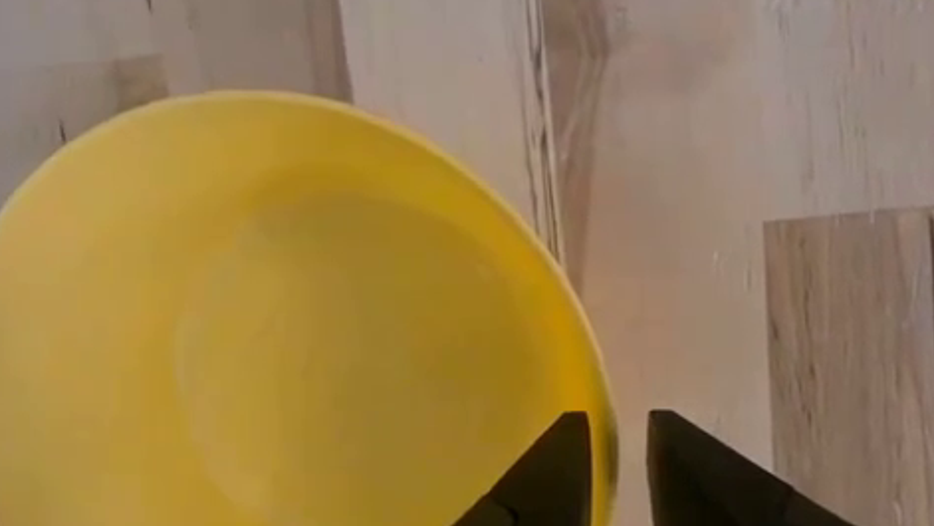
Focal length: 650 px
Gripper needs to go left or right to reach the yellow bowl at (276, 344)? Left
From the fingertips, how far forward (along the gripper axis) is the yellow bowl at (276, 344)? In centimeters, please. 4.7 cm
